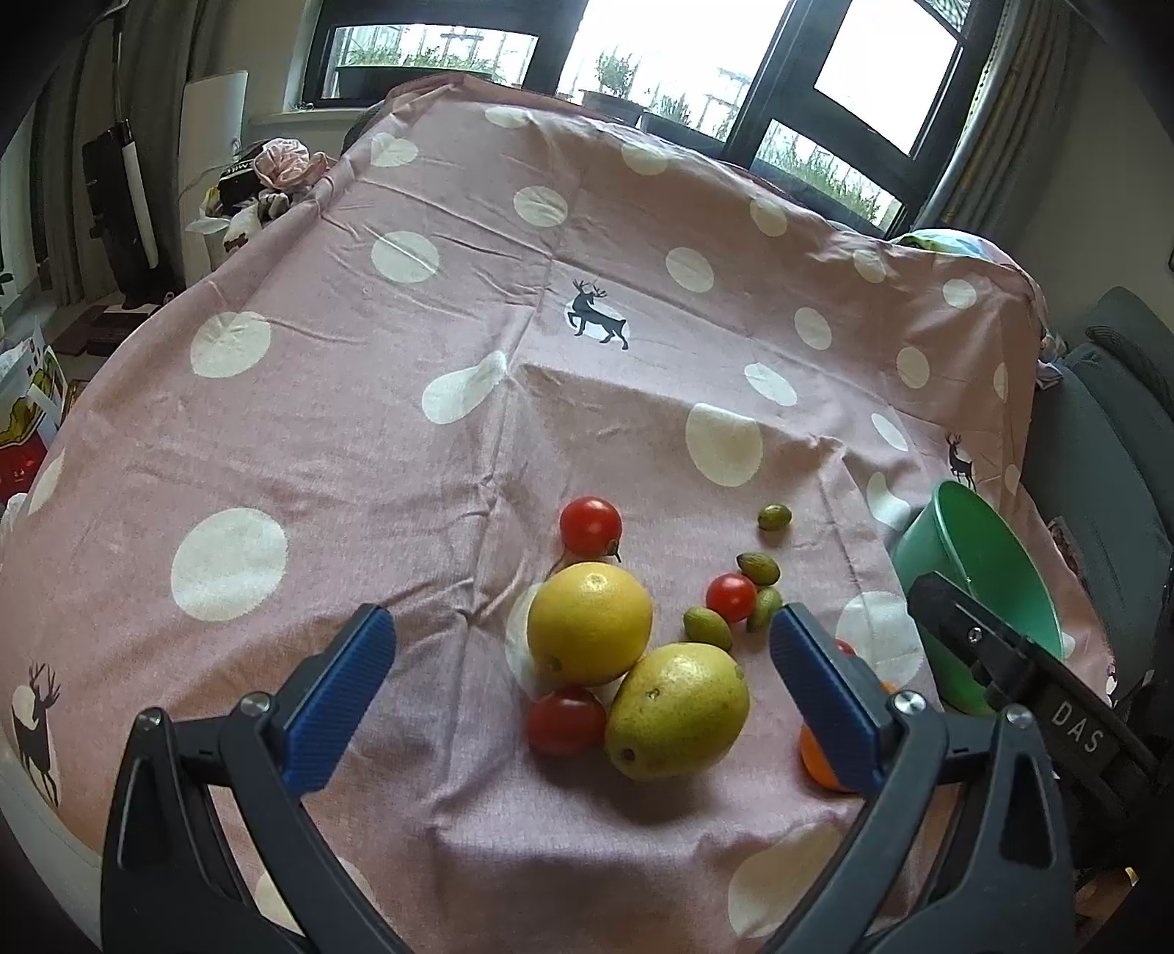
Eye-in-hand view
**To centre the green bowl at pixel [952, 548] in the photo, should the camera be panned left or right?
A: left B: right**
B

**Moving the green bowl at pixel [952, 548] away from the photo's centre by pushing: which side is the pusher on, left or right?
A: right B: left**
B

